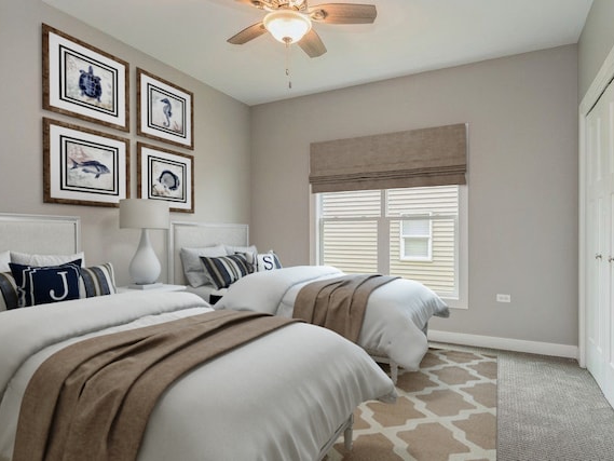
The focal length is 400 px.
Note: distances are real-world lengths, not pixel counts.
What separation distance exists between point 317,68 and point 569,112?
96.5 inches

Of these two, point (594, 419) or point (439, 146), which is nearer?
point (594, 419)

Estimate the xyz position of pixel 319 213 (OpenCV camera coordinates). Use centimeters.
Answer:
(17, -22, 495)

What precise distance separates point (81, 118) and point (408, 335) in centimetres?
303

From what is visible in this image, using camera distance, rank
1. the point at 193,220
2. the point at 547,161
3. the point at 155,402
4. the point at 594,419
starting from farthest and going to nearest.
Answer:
the point at 193,220
the point at 547,161
the point at 594,419
the point at 155,402

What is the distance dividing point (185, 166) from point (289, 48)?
5.33 ft

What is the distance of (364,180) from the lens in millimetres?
4572

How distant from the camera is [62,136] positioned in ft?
10.2

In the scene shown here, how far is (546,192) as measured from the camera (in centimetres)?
368

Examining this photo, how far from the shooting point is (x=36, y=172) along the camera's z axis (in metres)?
2.97

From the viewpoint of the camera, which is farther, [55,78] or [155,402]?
[55,78]

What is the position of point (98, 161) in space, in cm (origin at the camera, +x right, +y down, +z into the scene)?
(-175, -58, 338)

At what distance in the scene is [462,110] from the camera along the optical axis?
405 centimetres

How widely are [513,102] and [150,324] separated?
12.3 feet

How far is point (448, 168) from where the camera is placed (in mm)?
4084

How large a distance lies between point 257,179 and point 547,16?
3543 millimetres

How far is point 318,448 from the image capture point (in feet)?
4.70

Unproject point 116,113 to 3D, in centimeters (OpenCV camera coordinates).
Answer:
(-167, -102, 351)

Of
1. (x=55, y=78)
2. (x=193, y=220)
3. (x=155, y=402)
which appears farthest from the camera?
(x=193, y=220)

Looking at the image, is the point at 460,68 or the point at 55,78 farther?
the point at 460,68

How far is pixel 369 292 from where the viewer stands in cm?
297

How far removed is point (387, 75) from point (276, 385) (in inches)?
150

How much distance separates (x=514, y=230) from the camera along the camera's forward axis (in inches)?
151
